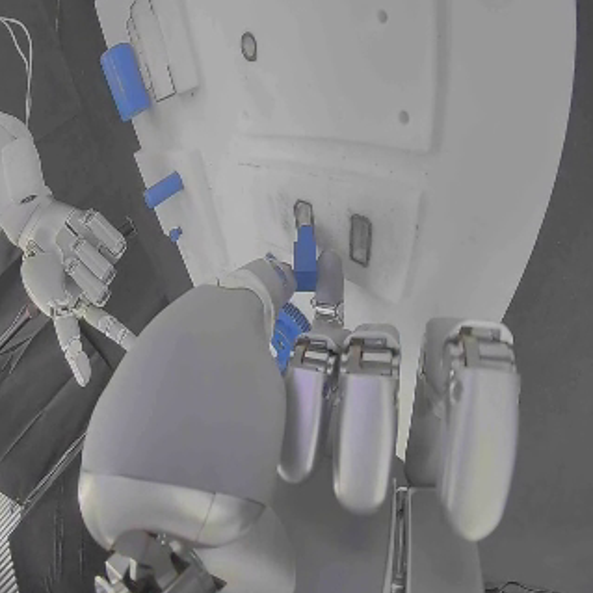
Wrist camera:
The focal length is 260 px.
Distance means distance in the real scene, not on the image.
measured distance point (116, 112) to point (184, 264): 0.226 meters
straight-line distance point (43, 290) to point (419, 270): 0.301 meters
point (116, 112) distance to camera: 0.274 meters
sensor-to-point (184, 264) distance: 0.379 meters
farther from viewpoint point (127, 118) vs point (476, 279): point (127, 118)
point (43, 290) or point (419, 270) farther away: point (43, 290)
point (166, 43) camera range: 0.122 meters
